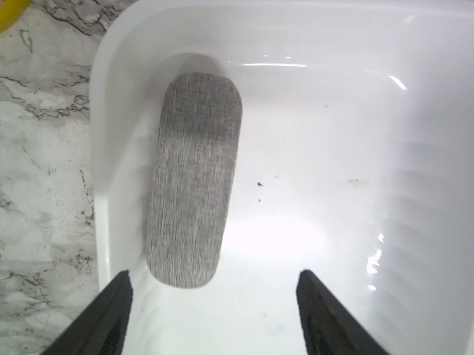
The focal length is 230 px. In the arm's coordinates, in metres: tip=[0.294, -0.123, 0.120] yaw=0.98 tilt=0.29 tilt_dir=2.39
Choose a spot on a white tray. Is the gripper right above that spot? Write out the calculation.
White tray: pixel (382, 83)
Going straight down, the gripper lands at: (202, 208)
Offset right in the image ≈ 0.140 m
Offset up in the image ≈ 0.082 m
Image right, in the arm's axes = (cos(yaw), sin(yaw)) = (cos(0.98), sin(0.98)) = (0.557, 0.830)
Image up, in the arm's axes = (-sin(yaw), cos(yaw)) = (-0.830, 0.557)
Move = offset right × image right + offset up × image up = 0.140 × (0.557, 0.830) + 0.082 × (-0.830, 0.557) = (0.010, 0.162) m
Goal = tip + move = (0.294, -0.123) + (0.010, 0.162) = (0.304, 0.039) m
Length of the move = √(0.010² + 0.162²) = 0.162 m
Lined up (within 0.02 m)? 0.162 ≥ 0.02, so no
